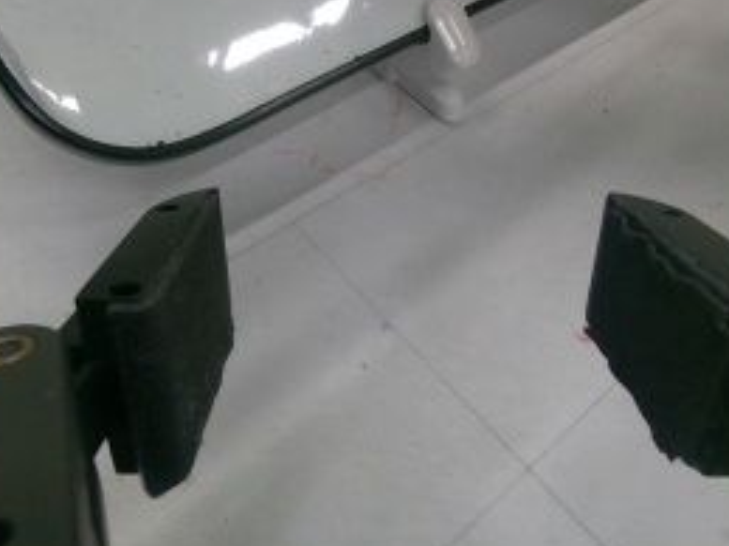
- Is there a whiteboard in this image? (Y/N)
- Y
